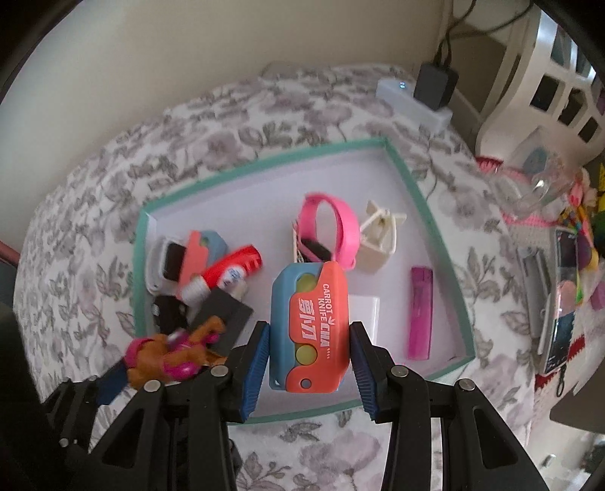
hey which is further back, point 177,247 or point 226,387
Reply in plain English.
Point 177,247, it's more distant.

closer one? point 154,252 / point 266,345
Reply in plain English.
Point 266,345 is nearer.

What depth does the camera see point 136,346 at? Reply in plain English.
Roughly 0.122 m.

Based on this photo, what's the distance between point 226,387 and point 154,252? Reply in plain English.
0.199 m or so.

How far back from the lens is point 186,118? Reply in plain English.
Maybe 0.317 m.

